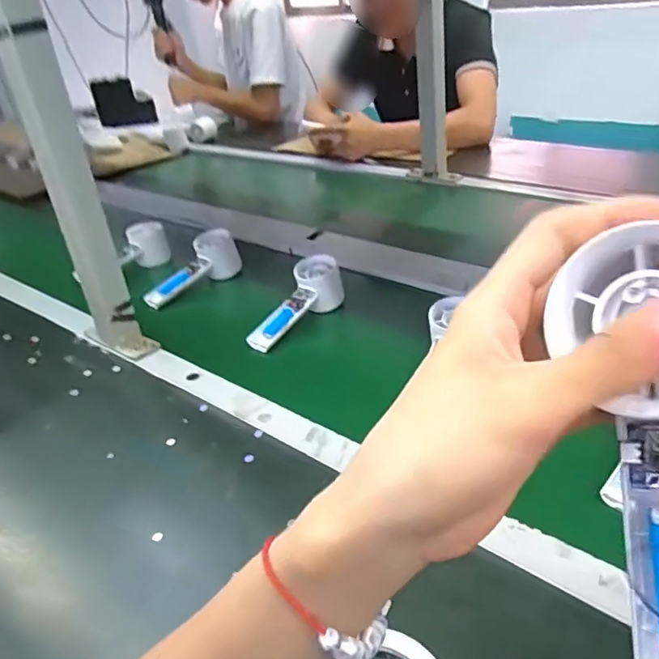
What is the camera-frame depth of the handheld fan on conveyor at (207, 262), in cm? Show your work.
Edges: (143, 299), (241, 257)
Actual span across the line of sight ≈ 15.5 cm
Apparent span = √((241 − 143)² + (299 − 257)²) = 107 px
Focal length ≈ 550 px
Depth = focal length × actual span ÷ apparent span = 550 × 15.5 ÷ 107 = 79.7 cm
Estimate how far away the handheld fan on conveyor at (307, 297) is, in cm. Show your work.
Edges: (245, 340), (342, 280)
Actual span across the line of sight ≈ 14.9 cm
Apparent span = √((342 − 245)² + (340 − 280)²) = 114 px
Depth = focal length × actual span ÷ apparent span = 550 × 14.9 ÷ 114 = 71.9 cm
